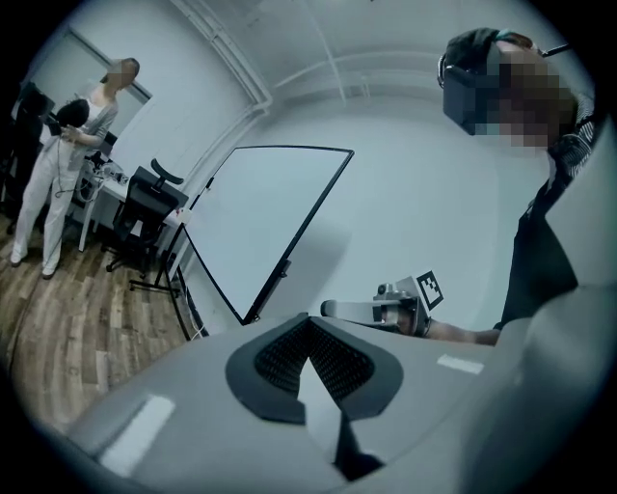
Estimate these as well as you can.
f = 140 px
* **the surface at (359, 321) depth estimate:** 175 mm.
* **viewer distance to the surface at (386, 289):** 238 mm.
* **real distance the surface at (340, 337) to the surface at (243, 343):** 52 mm.
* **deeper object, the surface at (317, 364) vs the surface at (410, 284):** The surface at (410, 284).
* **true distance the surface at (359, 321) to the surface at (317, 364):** 106 mm.
